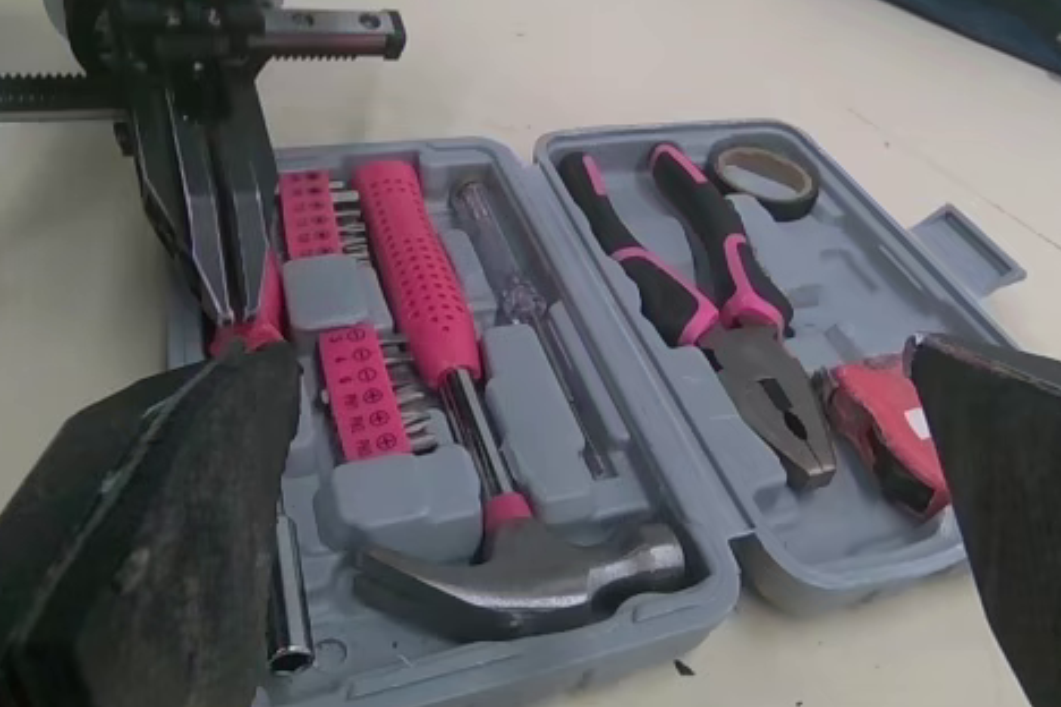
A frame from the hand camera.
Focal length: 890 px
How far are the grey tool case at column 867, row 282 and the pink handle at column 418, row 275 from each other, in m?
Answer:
~0.152 metres
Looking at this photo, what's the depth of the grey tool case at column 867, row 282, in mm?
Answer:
~301 millimetres
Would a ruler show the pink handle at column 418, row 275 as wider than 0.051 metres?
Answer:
no
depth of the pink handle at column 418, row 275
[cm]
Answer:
~25.8 centimetres
